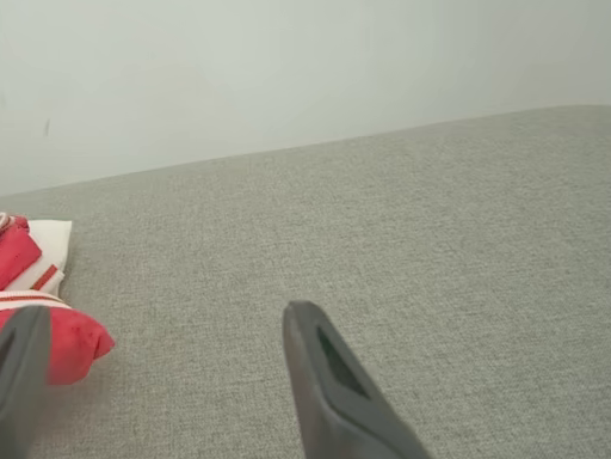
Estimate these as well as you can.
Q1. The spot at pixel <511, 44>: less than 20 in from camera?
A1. No

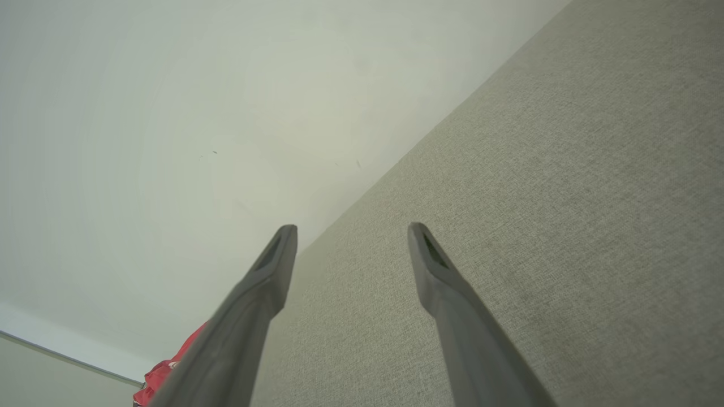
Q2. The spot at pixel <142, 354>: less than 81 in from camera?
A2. Yes

